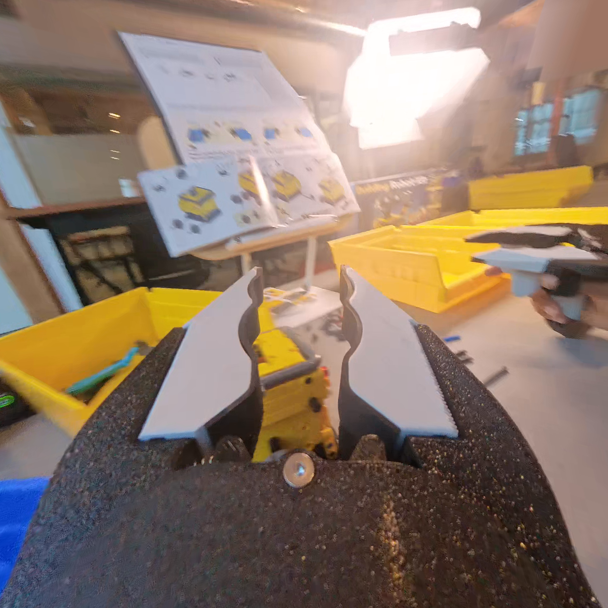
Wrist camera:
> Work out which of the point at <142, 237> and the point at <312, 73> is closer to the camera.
Of the point at <312, 73> and the point at <142, 237>, the one nearer the lens is the point at <142, 237>.
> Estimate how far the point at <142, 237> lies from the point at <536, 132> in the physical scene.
distance from the point at <536, 132> to the point at <142, 237> is roughly 5.82 metres
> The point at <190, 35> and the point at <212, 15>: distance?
The distance separating the point at <190, 35> and the point at <212, 15> is roughly 0.32 metres.
